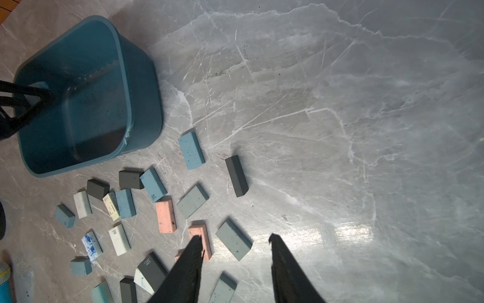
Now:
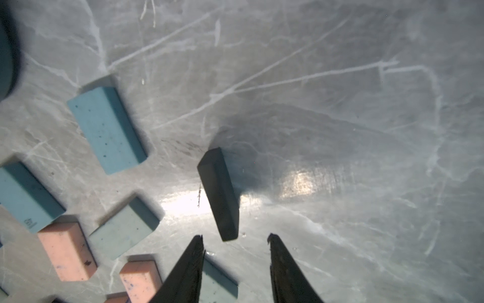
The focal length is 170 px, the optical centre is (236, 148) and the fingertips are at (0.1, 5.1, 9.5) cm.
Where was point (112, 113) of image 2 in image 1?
[193, 142]
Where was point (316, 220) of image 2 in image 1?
[292, 195]
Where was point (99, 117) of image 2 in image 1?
[188, 144]
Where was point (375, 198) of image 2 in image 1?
[324, 179]
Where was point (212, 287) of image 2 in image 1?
[235, 239]
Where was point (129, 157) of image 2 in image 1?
[198, 160]
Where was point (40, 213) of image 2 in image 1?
[158, 191]
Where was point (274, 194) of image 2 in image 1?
[266, 179]
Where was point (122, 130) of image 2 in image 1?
[196, 148]
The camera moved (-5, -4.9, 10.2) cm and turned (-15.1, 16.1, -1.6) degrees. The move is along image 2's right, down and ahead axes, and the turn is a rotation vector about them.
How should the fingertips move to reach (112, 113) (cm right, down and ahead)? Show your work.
In image 1: (193, 142)
Lens distortion: small
With the camera's turn undone = (193, 142) rotated by (15.1, -16.1, 1.6) degrees = (133, 89)
Shift in y = 89 - 113 = -24 px
Pixels from centre = 89 - 148 = -59 px
Depth = (focal length * move down - pixels from centre * move ahead) / shift = (170 * (-4.9) - (-59) * 10.2) / (-24) = (-833 - (-601.8)) / (-24) = -231.2 / (-24) = 9.6 cm
Right of the camera: about -7.0 cm
Down from the camera: about -1.8 cm
Offset = (right, down, depth) - fingertips = (-7.0, -1.8, 9.6) - (0.1, 5.1, 9.5) = (-7.1, -6.9, 0.1) cm
Between the fingers? no
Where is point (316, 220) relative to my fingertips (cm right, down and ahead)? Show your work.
In image 1: (292, 195)
Lens distortion: small
With the camera's turn undone = (292, 195) rotated by (15.1, -16.1, 1.6) degrees = (240, 148)
Shift in x = 240 - 316 = -76 px
Pixels from centre = 240 - 236 = 4 px
Depth = (focal length * move right - pixels from centre * move ahead) / shift = (170 * (-5) - 4 * 10.2) / (-76) = (-850 - 40.8) / (-76) = -890.8 / (-76) = 11.7 cm
Right of the camera: about 5.5 cm
Down from the camera: about 4.7 cm
Offset = (right, down, depth) - fingertips = (5.5, 4.7, 11.7) - (0.1, 5.1, 9.5) = (5.4, -0.4, 2.2) cm
Between the fingers? no
